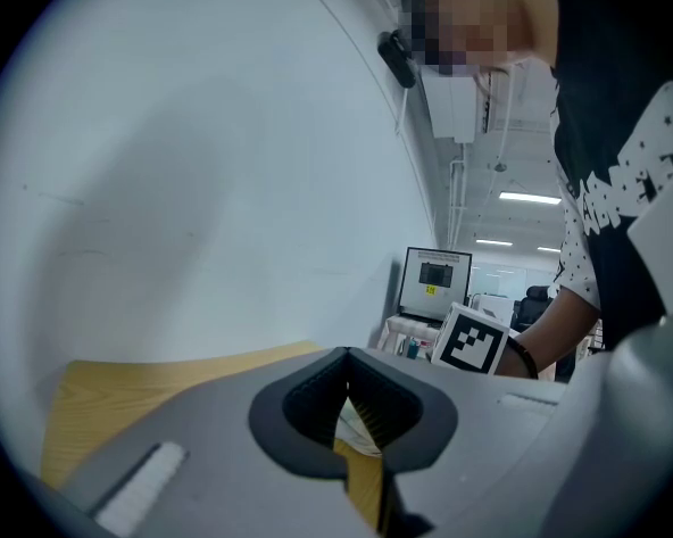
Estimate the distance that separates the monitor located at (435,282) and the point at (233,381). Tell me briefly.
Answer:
1.129 m
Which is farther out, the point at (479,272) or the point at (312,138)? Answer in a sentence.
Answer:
The point at (479,272) sits farther back.
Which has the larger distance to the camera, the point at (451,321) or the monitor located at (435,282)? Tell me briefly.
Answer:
Probably the monitor located at (435,282).
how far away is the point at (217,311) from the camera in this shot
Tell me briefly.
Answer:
Somewhere near 0.314 m.
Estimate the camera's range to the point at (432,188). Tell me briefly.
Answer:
About 2.997 m from the camera.
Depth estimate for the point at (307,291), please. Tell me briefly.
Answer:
Roughly 0.529 m from the viewpoint.
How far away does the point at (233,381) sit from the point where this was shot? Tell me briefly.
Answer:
About 0.065 m.
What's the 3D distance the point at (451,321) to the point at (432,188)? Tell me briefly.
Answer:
Around 3.798 m, point to point.
